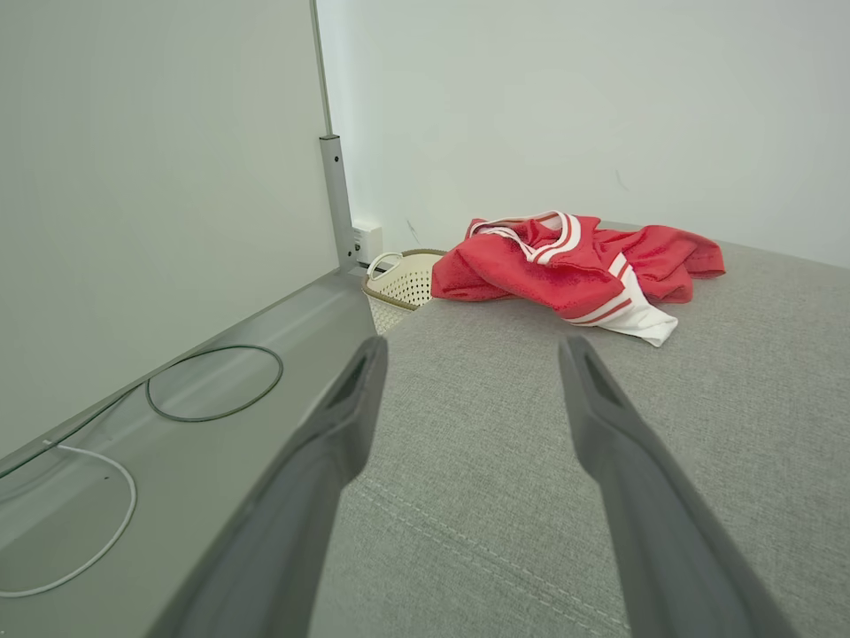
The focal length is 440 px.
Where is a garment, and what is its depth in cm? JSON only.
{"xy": [582, 265], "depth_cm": 30.1}
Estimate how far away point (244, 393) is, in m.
0.800
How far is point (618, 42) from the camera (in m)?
0.621
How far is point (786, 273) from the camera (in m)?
0.391
